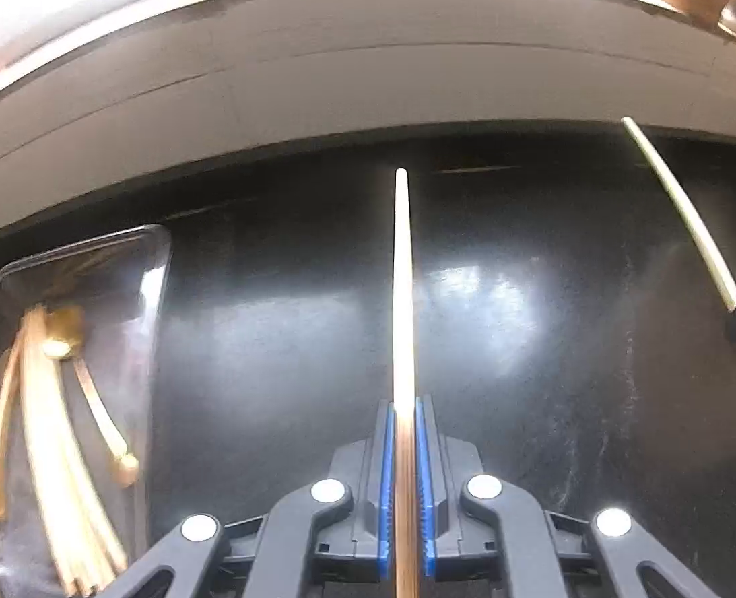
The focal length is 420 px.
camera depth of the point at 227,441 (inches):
9.0
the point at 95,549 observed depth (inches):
7.0
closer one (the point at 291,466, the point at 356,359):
point at 291,466
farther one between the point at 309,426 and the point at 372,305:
point at 372,305
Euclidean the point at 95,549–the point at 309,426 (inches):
6.5
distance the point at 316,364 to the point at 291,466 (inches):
2.6
